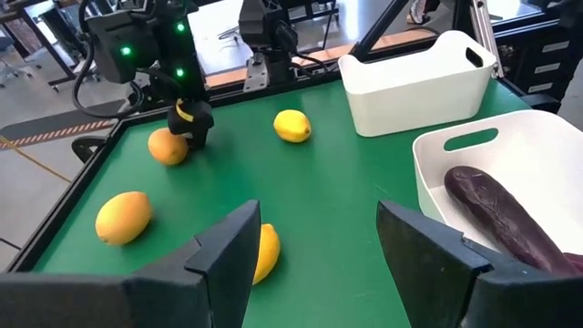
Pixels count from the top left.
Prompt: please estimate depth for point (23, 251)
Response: I'd say 404 mm.

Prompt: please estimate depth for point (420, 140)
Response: I'd say 298 mm.

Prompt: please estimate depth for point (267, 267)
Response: I'd say 296 mm.

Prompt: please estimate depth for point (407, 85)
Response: I'd say 376 mm.

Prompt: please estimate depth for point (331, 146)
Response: I'd say 451 mm.

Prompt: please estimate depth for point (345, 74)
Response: I'd say 446 mm.

